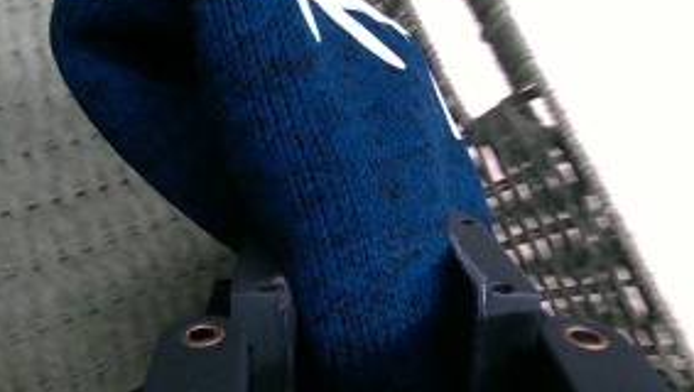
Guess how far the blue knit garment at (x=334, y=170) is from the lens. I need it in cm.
approx. 8.2 cm
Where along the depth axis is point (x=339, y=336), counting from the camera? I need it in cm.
approx. 7.9 cm
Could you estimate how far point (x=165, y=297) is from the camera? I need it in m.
approx. 0.235 m
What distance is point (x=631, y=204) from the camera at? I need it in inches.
approx. 16.1 in
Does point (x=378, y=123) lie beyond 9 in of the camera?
no
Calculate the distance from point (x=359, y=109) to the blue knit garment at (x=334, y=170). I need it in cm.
approx. 1.7 cm
